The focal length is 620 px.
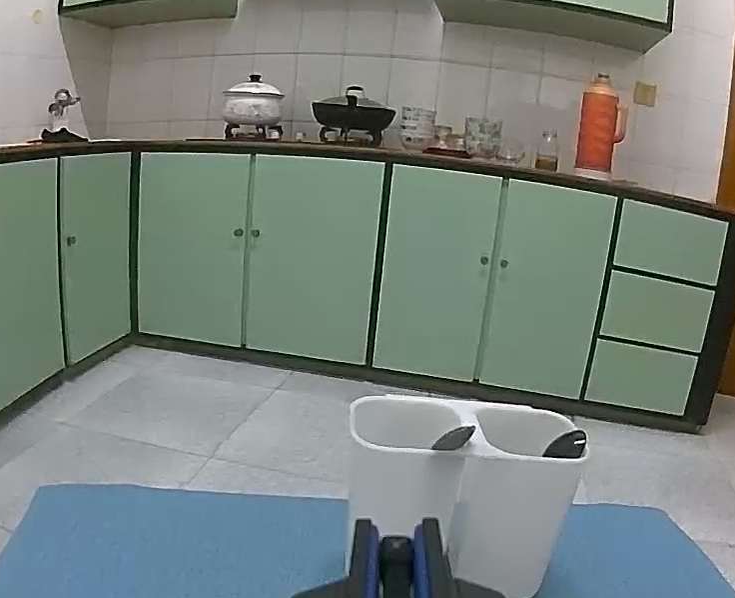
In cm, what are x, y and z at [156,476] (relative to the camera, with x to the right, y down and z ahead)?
(-52.0, 41.8, 139.4)

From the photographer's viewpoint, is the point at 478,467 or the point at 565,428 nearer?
the point at 478,467

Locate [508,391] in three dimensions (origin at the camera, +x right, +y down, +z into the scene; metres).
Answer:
(0.473, 0.304, 2.008)

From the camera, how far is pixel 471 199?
1.898 m

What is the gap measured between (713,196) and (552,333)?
1010 mm

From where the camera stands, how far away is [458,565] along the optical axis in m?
0.376

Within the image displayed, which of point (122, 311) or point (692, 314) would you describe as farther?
point (122, 311)

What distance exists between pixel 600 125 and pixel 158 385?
5.407 ft

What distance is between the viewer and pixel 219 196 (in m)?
2.084

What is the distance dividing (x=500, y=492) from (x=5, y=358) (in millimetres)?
1620

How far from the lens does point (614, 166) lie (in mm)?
2281

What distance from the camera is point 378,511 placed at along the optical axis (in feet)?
1.168

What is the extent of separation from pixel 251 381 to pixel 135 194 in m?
0.827

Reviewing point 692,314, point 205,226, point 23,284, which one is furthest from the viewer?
point 205,226

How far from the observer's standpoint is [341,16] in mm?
2380

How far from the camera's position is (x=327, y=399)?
1943 mm

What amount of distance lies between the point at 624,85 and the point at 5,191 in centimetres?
218.9

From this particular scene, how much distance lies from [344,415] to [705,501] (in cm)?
110.2

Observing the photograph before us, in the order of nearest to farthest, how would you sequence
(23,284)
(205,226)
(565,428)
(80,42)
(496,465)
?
(496,465), (565,428), (23,284), (205,226), (80,42)

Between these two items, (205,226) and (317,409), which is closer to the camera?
(317,409)

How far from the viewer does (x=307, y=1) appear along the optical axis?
2.393 m

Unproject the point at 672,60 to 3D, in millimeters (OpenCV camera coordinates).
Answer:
(1192, -1003, 2130)

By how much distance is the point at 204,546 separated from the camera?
41.6cm
